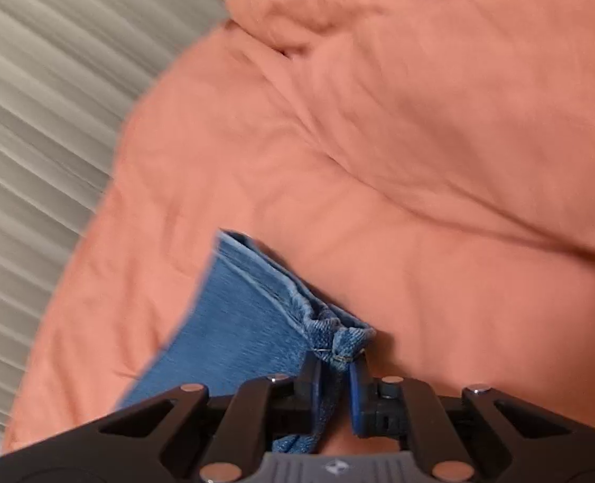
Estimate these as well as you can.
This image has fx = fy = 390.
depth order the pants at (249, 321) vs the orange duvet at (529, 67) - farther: the pants
